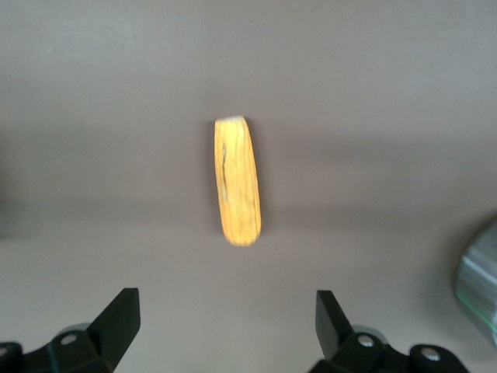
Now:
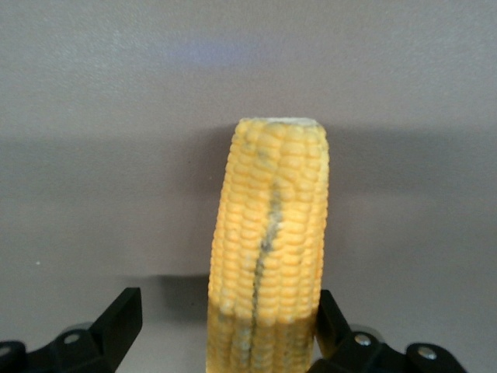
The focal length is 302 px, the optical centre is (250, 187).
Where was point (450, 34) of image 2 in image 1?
[312, 89]
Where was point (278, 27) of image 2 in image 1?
[249, 84]
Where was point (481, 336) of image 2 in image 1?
[331, 212]
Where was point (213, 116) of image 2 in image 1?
[224, 115]
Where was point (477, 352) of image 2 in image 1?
[330, 219]
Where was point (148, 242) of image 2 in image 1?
[195, 163]
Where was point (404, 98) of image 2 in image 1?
[296, 111]
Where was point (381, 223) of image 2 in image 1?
[288, 160]
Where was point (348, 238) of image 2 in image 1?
[275, 166]
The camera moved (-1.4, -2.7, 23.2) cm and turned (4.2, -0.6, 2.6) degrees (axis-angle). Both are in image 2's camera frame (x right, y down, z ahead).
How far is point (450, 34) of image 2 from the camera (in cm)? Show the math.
In image 1: (312, 89)
Lens distortion: small
With the camera's turn undone = (312, 89) rotated by (-4.2, 0.6, -2.6) degrees = (310, 110)
Disparity in x = 310 − 450 = -140 px
Pixels from centre = 310 − 250 = 60 px
Depth = (focal length × move right − pixels from centre × move ahead) ÷ disparity = (302 × (-1.4) − 60 × 23.2) ÷ (-140) = (-422.8 − 1392) ÷ (-140) = -1814.8 ÷ (-140) = 13.0 cm
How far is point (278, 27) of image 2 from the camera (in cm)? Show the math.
In image 1: (249, 84)
Lens distortion: small
With the camera's turn undone = (249, 84) rotated by (-4.2, 0.6, -2.6) degrees = (248, 108)
Disparity in y = 108 − 27 = 81 px
Pixels from centre = 108 − 187 = -79 px
Depth = (focal length × move down − pixels from centre × move ahead) ÷ disparity = (302 × (-2.7) − (-79) × 23.2) ÷ 81 = (-815.4 − (-1832.8)) ÷ 81 = 1017.4 ÷ 81 = 12.6 cm
